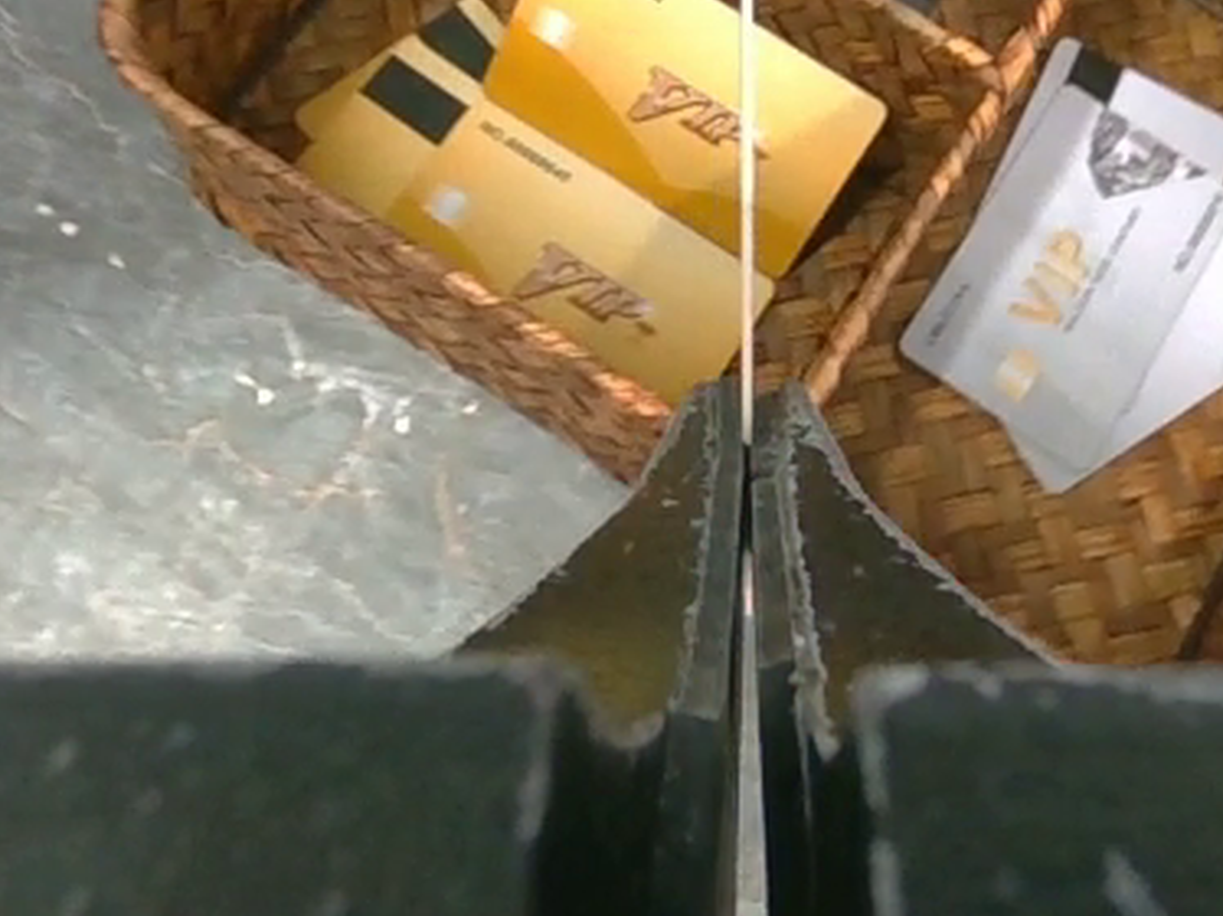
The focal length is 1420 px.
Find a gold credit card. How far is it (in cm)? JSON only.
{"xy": [564, 243], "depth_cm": 33.2}
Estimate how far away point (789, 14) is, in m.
0.303
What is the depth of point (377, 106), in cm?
33.6
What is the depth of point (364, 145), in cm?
33.3
